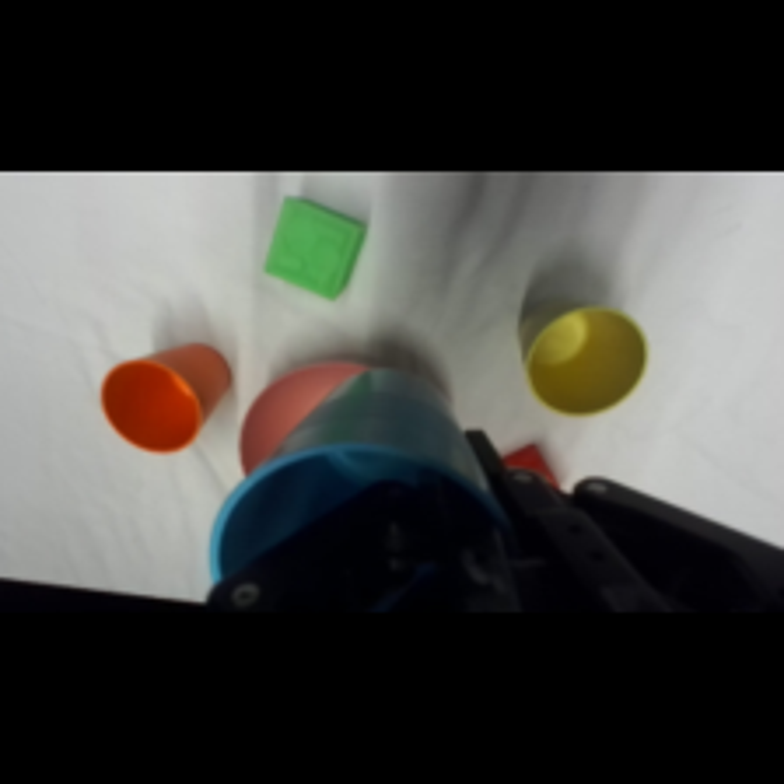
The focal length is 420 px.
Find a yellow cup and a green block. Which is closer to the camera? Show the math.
Yellow cup: at (579, 362), depth ≈ 35.0 cm
Green block: at (313, 250), depth ≈ 30.1 cm
Compare the depths: 30.1 < 35.0
Closer: green block
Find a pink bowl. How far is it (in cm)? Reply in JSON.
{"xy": [281, 407], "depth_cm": 37.0}
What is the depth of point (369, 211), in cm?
33.3
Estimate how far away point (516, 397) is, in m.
0.38
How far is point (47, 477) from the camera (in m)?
0.46
